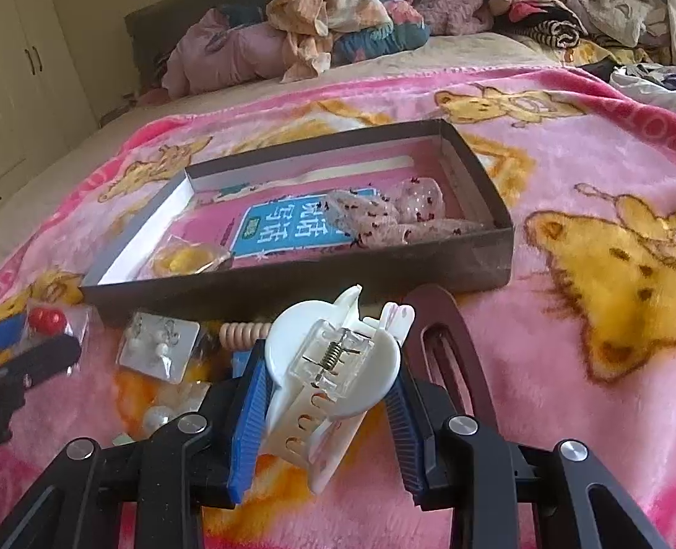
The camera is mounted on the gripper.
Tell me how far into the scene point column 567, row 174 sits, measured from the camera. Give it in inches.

11 in

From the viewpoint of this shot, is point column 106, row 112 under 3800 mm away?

yes

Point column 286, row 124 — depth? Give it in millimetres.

577 mm

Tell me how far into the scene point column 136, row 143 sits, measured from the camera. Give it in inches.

29 in

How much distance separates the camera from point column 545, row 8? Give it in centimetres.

108 cm

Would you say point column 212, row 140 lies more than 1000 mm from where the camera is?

no

